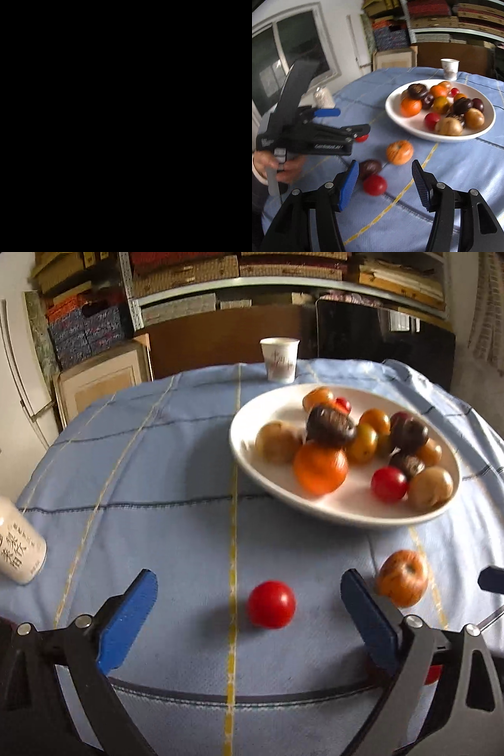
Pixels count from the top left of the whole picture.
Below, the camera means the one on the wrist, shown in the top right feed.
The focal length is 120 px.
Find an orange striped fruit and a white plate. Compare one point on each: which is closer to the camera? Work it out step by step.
Orange striped fruit: at (399, 152), depth ≈ 16.7 cm
White plate: at (395, 116), depth ≈ 22.7 cm
Comparison: 16.7 < 22.7
Answer: orange striped fruit
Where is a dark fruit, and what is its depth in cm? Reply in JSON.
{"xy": [370, 168], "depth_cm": 15.4}
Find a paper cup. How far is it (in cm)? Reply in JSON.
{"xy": [450, 69], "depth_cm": 36.5}
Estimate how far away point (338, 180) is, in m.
0.083
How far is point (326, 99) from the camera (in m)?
0.371
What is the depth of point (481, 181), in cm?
12.2
